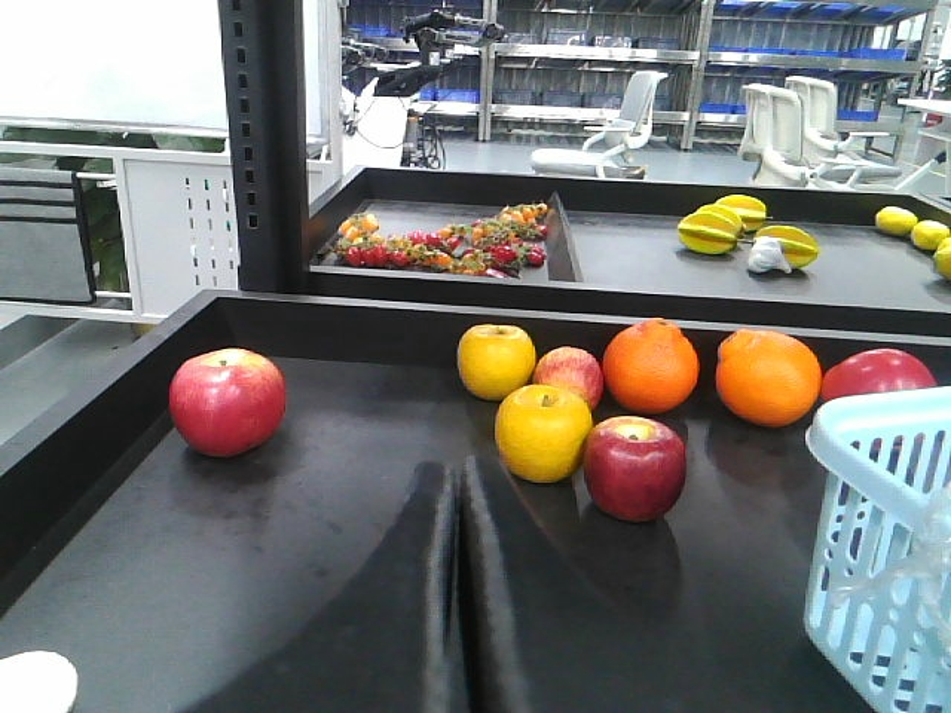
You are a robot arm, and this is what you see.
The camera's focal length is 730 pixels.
the yellow fruit seen at 543,422 est. width: 7.6 centimetres
the basket seen at 880,580 vs the dark red apple seen at 877,370 farther: the dark red apple
the yellow fruit seen at 543,422 camera depth: 60.0 centimetres
the basket seen at 880,580 to the dark red apple seen at 877,370 straight line: 34.9 centimetres
